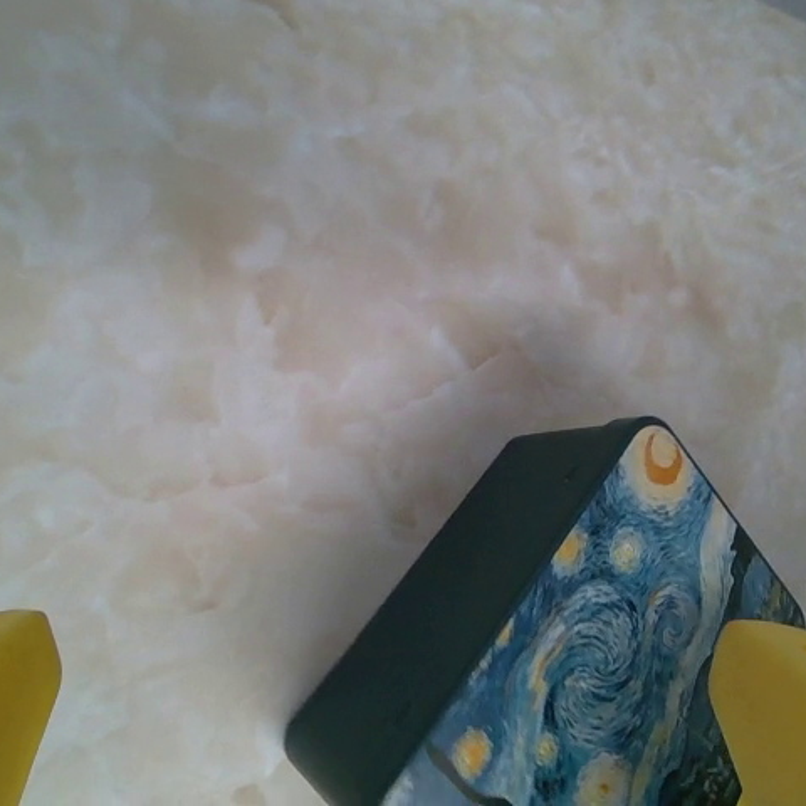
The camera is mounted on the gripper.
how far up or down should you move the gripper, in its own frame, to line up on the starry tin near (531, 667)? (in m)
In the tool frame, the vertical correction needed to align with the starry tin near (531, 667) is 0.090 m down.
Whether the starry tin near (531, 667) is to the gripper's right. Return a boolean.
True
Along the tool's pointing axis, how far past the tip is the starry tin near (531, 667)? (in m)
The along-axis distance from the fingertips to the starry tin near (531, 667) works out to 0.079 m.
